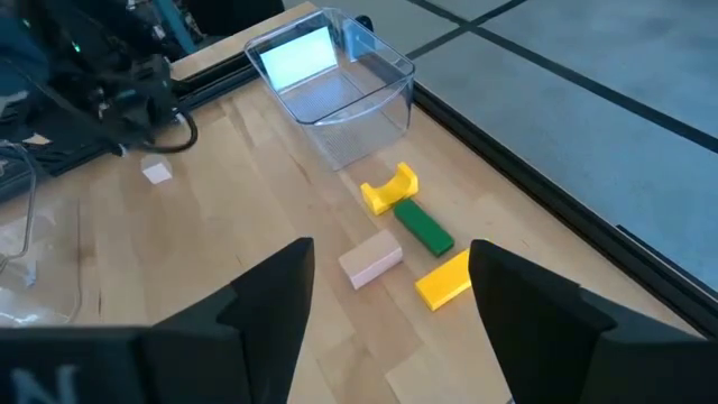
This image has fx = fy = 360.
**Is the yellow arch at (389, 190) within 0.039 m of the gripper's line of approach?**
No.

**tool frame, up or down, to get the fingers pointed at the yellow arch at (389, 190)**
down

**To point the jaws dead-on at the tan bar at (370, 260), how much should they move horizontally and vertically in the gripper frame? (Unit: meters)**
right 0.003, down 0.128

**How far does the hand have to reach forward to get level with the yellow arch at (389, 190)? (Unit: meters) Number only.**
0.307

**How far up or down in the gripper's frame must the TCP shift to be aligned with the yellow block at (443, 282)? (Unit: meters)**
down 0.140

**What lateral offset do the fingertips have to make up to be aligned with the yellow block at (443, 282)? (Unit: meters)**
right 0.072

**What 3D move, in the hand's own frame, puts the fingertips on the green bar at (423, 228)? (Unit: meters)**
right 0.061, down 0.110, forward 0.258

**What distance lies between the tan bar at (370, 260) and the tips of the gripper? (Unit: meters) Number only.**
0.255

